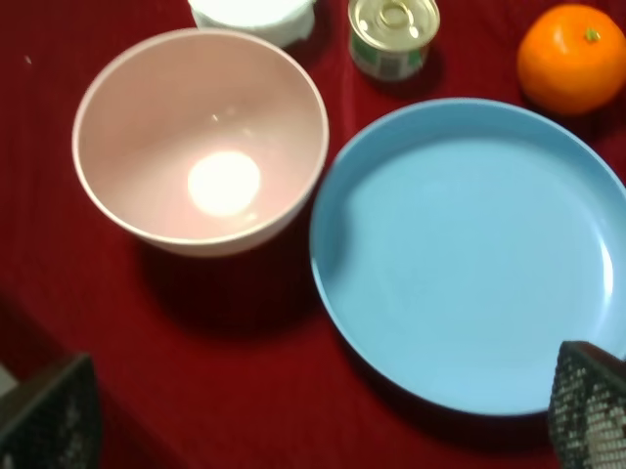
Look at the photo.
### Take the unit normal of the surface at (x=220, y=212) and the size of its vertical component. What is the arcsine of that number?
86 deg

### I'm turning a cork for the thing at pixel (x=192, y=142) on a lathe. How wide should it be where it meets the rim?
14 cm

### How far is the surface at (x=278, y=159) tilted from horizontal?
49 deg

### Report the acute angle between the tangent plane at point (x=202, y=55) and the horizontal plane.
66 deg

